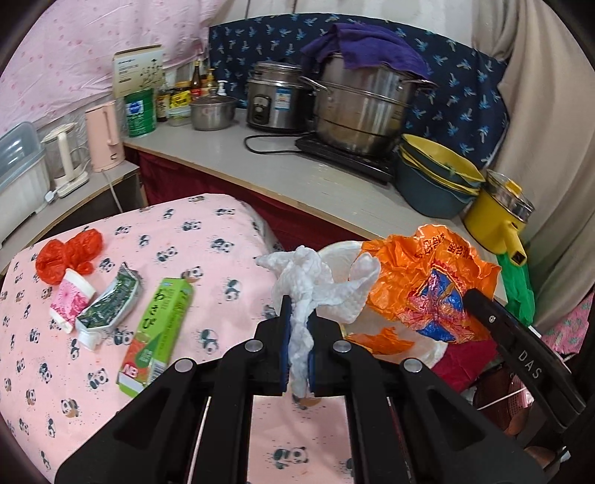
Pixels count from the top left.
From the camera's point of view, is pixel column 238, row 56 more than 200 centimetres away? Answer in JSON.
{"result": false}
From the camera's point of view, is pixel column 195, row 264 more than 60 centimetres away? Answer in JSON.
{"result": false}
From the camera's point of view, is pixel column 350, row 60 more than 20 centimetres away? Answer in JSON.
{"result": true}
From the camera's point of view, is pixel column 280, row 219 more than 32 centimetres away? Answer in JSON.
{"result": true}
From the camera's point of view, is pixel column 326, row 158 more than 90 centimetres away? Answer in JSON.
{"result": false}
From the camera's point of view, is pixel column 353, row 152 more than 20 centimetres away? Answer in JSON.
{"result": true}
